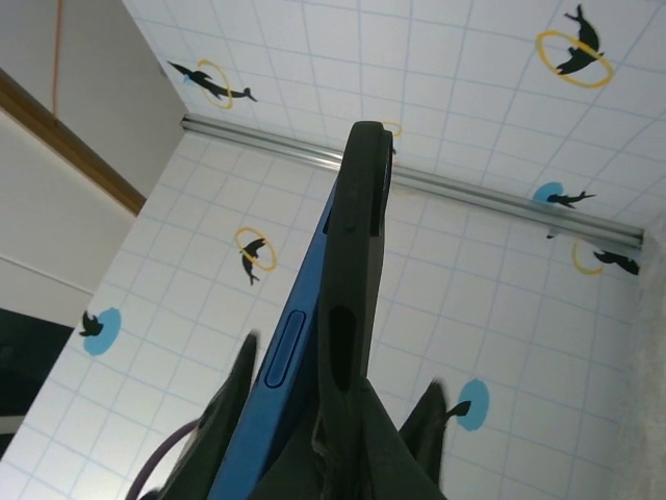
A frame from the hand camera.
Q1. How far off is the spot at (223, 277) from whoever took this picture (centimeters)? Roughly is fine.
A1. 80 centimeters.

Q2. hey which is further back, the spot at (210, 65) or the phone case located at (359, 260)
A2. The spot at (210, 65).

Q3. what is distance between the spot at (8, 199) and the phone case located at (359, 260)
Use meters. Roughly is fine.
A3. 1.97 meters.

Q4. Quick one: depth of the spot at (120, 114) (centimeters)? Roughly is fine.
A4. 182 centimeters.

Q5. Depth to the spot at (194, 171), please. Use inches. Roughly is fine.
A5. 35 inches.

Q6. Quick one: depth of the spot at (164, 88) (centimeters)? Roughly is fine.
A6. 193 centimeters.

